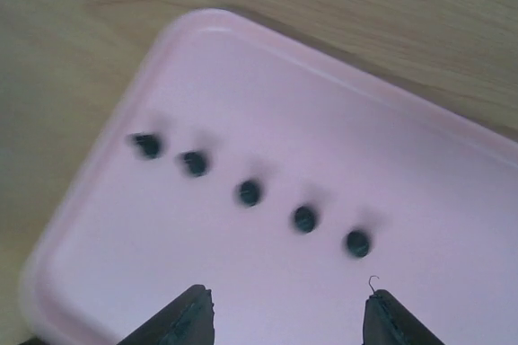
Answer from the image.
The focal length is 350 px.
**Question:** The black pawn at pixel column 357, row 242 is how far from the camera in inches? A rough figure will do.
**Answer:** around 8 in

